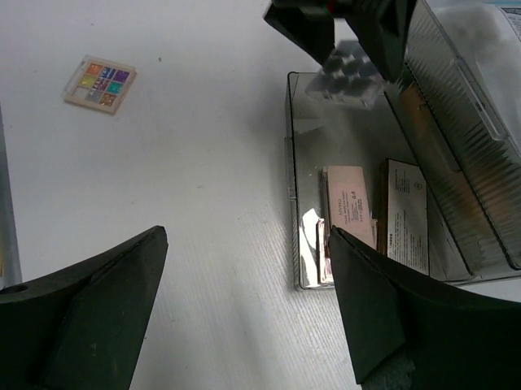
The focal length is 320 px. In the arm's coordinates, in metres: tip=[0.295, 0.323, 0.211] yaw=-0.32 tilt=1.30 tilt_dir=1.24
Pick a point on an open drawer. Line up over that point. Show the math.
Open drawer: at (291, 175)
Going straight down, the gripper lands at: (246, 290)
Error right in the image ~ 0.049 m
Error up in the image ~ 0.131 m
Image right, in the arm's axes = (cos(yaw), sin(yaw)) = (cos(-0.32), sin(-0.32)) = (0.949, -0.315)
Image up, in the arm's axes = (-sin(yaw), cos(yaw)) = (0.315, 0.949)
Move = error right * image right + error up * image up = 0.049 * (0.949, -0.315) + 0.131 * (0.315, 0.949) = (0.088, 0.109) m
Target = tip + move = (0.295, 0.323) + (0.088, 0.109) = (0.383, 0.432) m
Length of the move = sqrt(0.088**2 + 0.109**2) = 0.140 m
Lined up already (within 0.02 m)? 0.140 >= 0.02, so no
